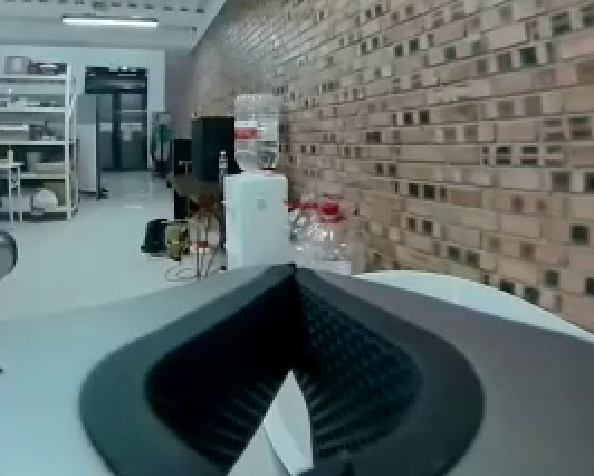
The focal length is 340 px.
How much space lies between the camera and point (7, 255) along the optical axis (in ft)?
0.516

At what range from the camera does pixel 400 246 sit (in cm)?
126.0

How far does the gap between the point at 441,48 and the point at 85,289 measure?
264.9 centimetres

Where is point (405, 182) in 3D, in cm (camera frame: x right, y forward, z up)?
(37.8, 115.8, 17.8)

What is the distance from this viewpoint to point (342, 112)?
1393mm

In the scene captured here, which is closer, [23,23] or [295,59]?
[295,59]

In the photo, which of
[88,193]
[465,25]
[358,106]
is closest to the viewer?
[465,25]

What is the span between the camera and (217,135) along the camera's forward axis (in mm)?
2427

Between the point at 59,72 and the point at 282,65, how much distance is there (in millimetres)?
3503

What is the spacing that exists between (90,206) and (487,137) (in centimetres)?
533.9

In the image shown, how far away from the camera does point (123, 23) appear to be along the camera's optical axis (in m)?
3.202

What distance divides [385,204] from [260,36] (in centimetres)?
160.6

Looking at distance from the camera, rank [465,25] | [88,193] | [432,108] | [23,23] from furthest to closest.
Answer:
[88,193]
[23,23]
[432,108]
[465,25]

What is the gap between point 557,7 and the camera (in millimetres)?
529

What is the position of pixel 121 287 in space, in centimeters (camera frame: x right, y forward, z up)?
(-125.5, 245.5, -42.5)

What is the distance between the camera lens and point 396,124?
1122 mm

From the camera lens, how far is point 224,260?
2.968 metres

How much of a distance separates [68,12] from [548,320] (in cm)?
519.8

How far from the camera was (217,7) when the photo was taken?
299.2 cm

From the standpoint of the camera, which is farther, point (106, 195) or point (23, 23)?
point (106, 195)

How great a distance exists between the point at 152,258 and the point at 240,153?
166.1 cm

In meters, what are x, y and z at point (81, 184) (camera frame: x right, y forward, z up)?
(-3.476, 4.990, 0.625)

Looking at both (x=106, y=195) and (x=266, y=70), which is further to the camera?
(x=106, y=195)
